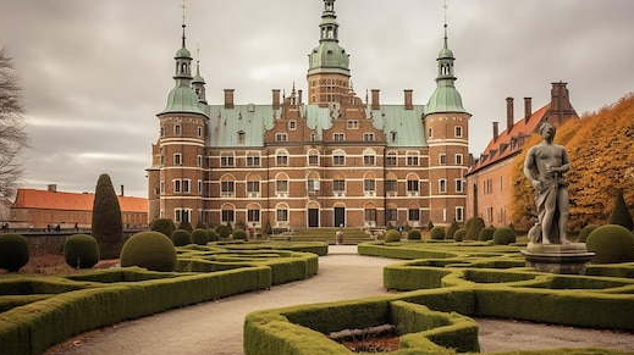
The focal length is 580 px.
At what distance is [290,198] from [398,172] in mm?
12465

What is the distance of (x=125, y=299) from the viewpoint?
1193cm

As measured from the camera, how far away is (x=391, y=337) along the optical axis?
10.0 meters

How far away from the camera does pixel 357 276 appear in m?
20.3

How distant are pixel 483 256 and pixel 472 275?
251 inches

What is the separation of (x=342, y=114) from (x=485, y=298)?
53.2m

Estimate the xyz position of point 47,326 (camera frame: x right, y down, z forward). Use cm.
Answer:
(-419, 231, 907)

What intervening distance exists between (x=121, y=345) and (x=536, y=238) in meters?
10.2

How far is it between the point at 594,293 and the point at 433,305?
118 inches

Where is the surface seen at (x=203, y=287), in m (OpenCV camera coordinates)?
(-2.79, 2.71, 14.31)

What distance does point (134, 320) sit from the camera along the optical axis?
12.2 m

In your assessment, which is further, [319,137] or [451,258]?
[319,137]

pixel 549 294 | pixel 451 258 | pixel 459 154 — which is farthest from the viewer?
pixel 459 154

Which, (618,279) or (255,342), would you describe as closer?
(255,342)

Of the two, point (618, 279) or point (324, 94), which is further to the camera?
point (324, 94)

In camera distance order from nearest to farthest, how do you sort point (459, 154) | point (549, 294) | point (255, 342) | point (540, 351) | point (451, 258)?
point (540, 351) → point (255, 342) → point (549, 294) → point (451, 258) → point (459, 154)

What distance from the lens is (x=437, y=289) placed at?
11.6m

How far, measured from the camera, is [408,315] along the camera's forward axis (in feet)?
31.6

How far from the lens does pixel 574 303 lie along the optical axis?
34.9 ft

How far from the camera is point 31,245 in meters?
26.6

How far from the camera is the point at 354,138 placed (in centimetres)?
6395

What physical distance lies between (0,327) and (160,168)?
5800 cm

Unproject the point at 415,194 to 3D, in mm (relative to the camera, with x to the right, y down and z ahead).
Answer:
(11060, 1908, 64564)
